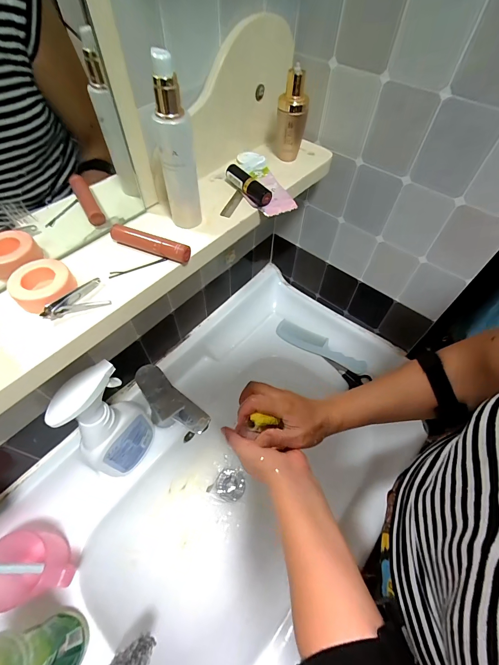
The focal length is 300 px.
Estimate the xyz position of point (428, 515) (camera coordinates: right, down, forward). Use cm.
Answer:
(17.4, 17.8, 29.6)

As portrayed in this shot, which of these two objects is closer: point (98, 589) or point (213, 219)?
point (213, 219)

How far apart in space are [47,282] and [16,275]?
25mm

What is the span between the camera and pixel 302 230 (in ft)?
1.934

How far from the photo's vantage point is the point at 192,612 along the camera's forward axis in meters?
0.509

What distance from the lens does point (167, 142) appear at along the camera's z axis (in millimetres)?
271

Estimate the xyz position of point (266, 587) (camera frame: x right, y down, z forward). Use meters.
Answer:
(0.030, 0.455, 0.543)

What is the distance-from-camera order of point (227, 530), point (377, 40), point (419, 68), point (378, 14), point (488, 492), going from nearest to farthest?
point (488, 492)
point (378, 14)
point (377, 40)
point (419, 68)
point (227, 530)

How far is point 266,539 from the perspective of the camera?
0.600 m

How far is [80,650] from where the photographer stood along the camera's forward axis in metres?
0.397

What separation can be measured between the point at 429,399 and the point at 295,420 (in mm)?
169

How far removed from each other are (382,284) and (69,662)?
706 millimetres

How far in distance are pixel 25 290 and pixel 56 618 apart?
1.449ft

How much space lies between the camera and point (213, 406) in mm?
660

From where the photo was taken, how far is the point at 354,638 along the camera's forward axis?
0.793ft

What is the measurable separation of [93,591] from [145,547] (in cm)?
10.0

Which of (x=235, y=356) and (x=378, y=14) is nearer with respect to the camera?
(x=378, y=14)

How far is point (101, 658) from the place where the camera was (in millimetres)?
420

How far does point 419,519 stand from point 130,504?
0.518 metres

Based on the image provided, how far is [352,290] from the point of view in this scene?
2.038ft

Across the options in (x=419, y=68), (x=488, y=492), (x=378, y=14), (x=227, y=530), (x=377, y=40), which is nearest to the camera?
(x=488, y=492)

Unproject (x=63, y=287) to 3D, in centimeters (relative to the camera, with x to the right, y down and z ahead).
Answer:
(-16.9, -4.1, 27.6)

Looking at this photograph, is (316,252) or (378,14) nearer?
(378,14)
